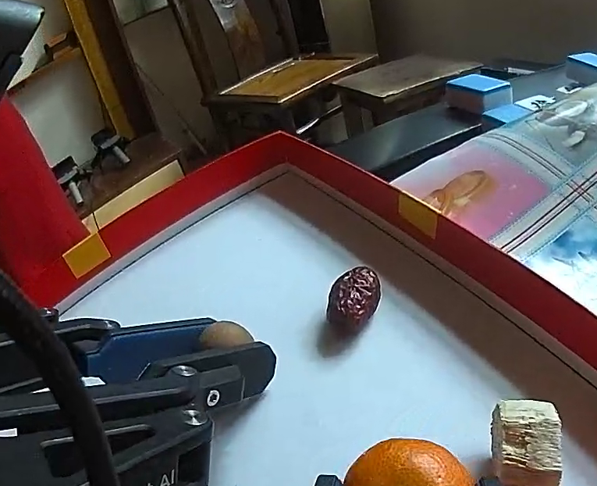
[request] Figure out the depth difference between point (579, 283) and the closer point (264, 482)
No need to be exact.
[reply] Roughly 44 millimeters.
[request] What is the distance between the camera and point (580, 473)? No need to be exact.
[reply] Roughly 118 millimeters.
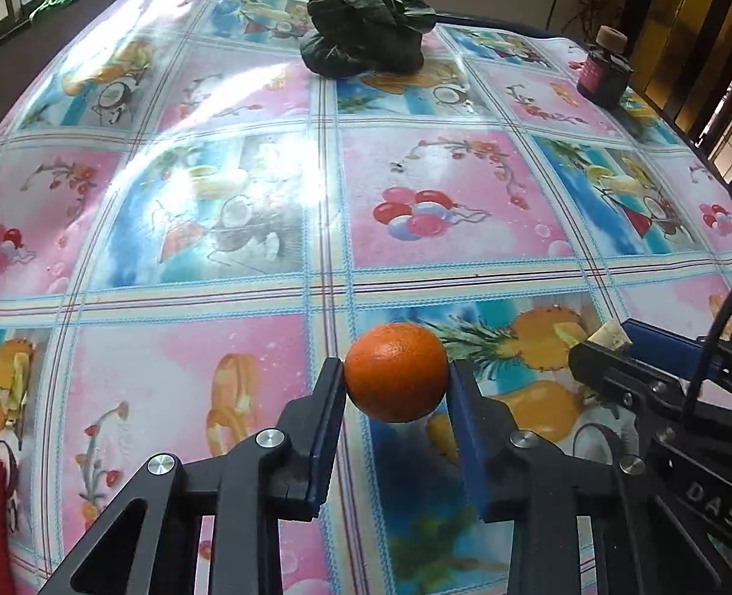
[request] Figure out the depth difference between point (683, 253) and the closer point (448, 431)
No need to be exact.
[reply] Roughly 57 millimeters.
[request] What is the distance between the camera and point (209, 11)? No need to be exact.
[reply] Roughly 293 millimeters.
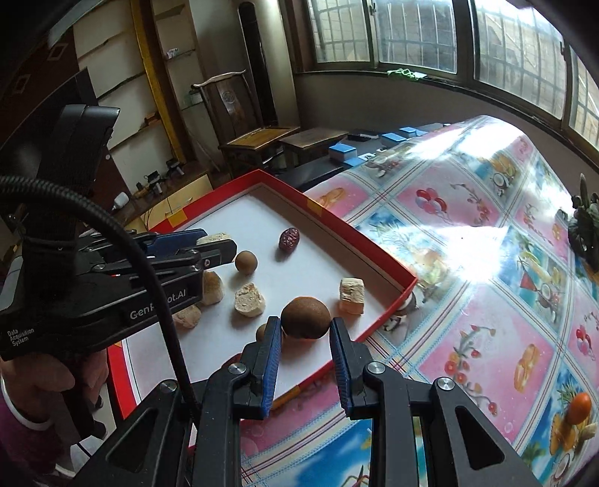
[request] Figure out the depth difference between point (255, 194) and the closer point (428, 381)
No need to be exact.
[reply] Roughly 169 millimeters.
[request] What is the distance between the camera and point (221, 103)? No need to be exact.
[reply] Roughly 1213 millimeters.
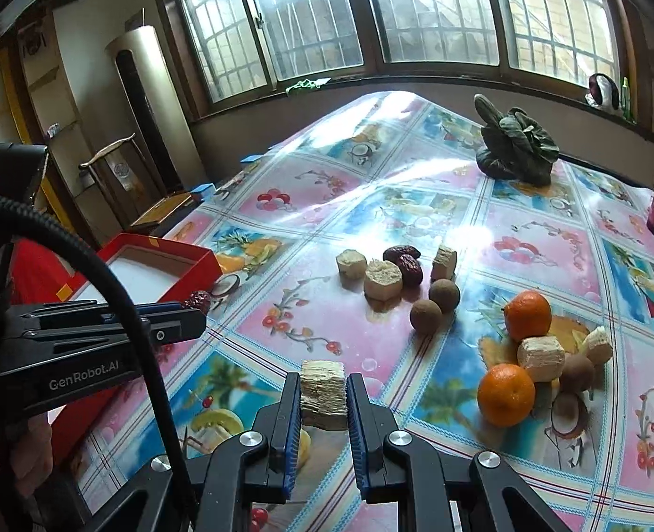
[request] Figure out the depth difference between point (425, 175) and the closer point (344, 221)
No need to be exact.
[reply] Roughly 65 millimeters.
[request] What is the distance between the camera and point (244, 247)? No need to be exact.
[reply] Roughly 321 millimeters.
